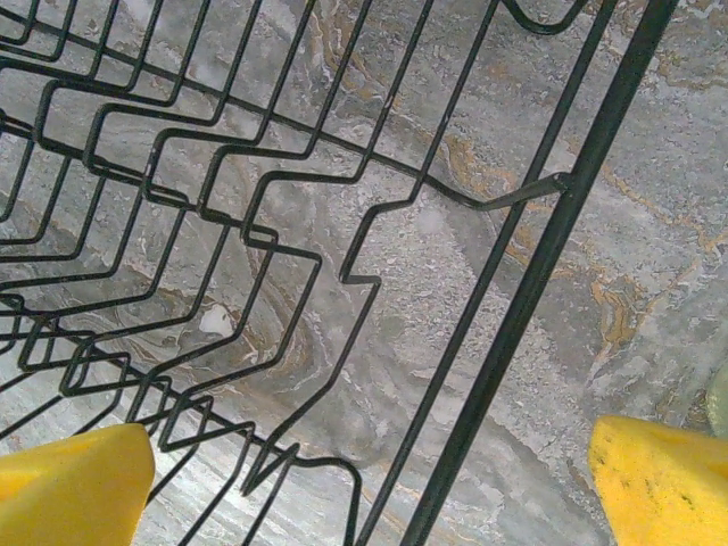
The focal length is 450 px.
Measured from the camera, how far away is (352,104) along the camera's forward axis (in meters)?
0.219

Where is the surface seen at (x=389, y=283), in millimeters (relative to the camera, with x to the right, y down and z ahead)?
(12, 5, 219)

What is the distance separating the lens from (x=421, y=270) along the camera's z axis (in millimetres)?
215

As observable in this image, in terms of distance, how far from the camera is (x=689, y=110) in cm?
18.4

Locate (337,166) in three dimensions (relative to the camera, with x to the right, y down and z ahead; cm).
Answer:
(-1.4, -5.3, 22.2)

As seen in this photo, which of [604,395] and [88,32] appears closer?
[604,395]

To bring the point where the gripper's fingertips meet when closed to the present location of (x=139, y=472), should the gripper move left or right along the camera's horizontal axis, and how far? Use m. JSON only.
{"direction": "left", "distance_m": 0.047}

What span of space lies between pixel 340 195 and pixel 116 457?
16.2cm

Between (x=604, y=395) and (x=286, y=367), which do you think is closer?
(x=604, y=395)

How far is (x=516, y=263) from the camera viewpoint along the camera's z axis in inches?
8.03

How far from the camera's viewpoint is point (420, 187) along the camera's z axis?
0.694 feet

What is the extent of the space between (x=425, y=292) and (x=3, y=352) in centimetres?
26.1

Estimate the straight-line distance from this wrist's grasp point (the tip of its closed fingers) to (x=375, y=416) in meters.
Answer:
0.136

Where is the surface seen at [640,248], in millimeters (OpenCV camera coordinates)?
(119, -11, 191)

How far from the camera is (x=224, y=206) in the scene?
0.239m

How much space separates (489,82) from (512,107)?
1.6cm

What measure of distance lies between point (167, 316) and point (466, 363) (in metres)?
0.166

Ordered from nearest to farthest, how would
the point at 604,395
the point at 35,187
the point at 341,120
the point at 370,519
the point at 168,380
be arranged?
the point at 370,519 < the point at 604,395 < the point at 341,120 < the point at 168,380 < the point at 35,187

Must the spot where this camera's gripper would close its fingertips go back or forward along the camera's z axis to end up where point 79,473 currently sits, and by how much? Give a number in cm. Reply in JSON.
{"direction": "back", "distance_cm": 2.1}

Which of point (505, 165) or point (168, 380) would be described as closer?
point (505, 165)

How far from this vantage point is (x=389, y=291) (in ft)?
0.718

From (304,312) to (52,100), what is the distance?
7.91 inches

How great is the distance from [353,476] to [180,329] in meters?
0.124

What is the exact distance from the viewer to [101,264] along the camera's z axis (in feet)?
0.854

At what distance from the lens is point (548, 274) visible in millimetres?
95

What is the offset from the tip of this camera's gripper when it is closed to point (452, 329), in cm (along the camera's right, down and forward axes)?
(4.0, -0.9, 11.9)

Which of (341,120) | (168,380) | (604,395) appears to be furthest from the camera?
(168,380)
